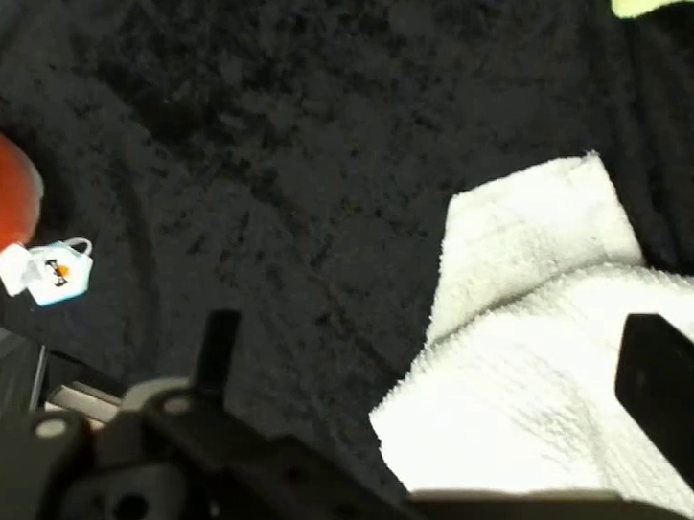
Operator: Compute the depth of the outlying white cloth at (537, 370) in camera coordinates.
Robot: 282 mm
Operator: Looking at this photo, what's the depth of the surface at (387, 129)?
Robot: 318 mm
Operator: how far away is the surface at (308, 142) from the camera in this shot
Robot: 332 mm
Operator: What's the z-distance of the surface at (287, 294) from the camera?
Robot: 371 mm
